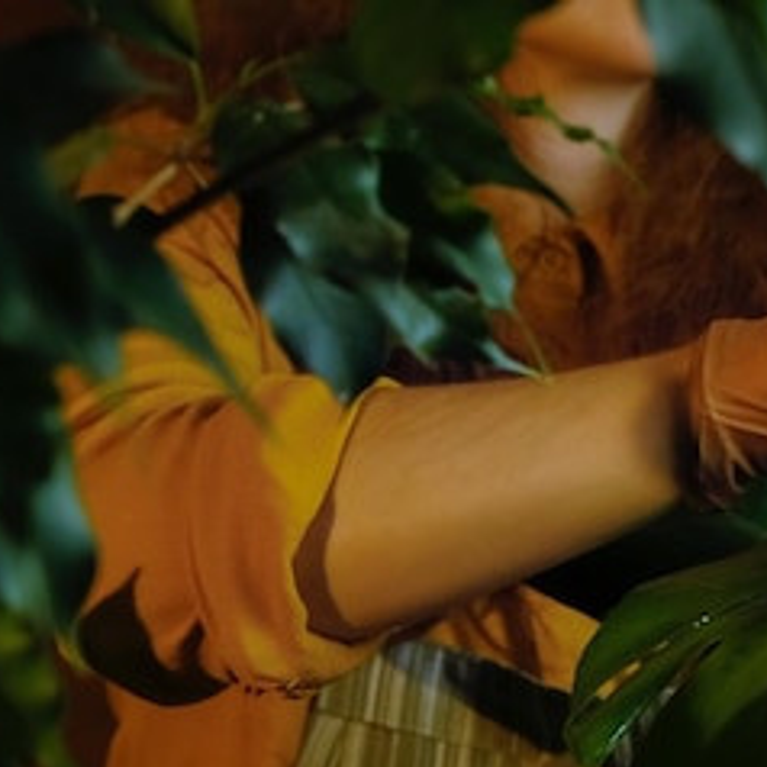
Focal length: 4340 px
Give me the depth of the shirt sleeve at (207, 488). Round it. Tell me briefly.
Measured from the camera, the shirt sleeve at (207, 488) is 5ft away.
